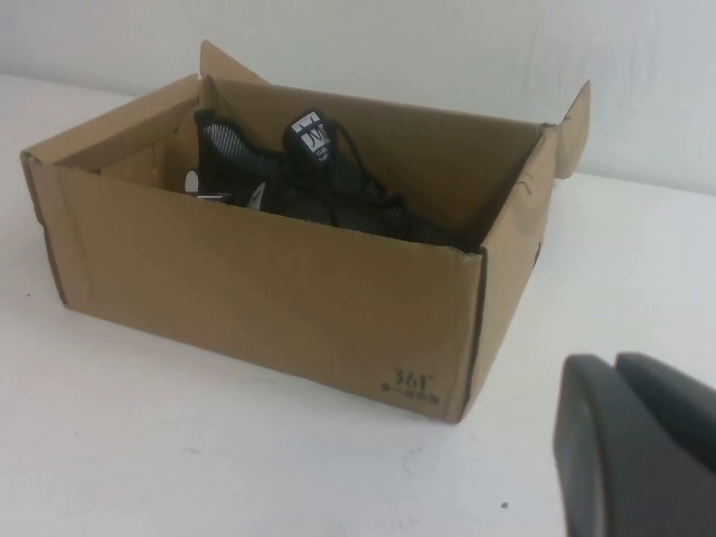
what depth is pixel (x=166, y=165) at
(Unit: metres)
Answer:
Around 0.591 metres
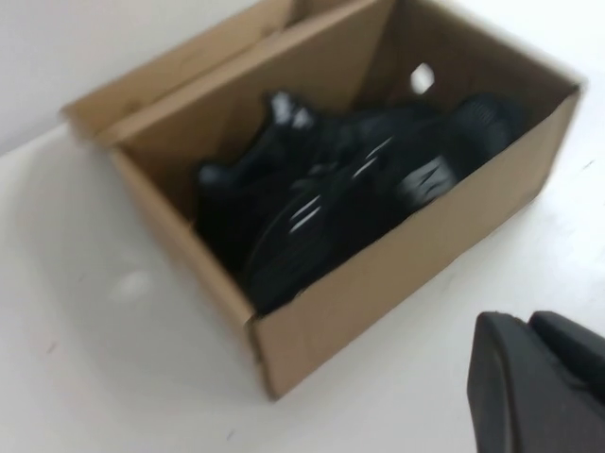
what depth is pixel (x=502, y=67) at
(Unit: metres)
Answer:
Around 0.497 metres
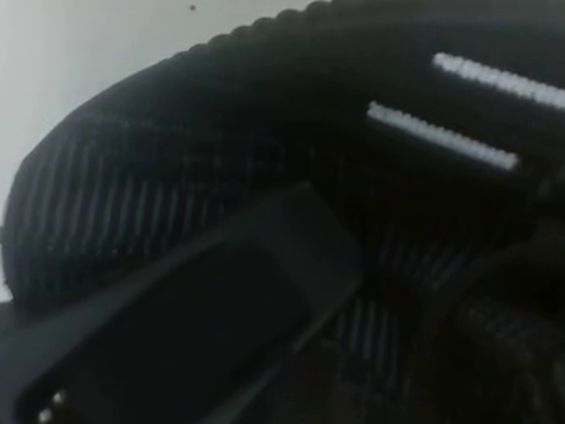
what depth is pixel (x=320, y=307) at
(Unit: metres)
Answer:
Around 0.181 metres
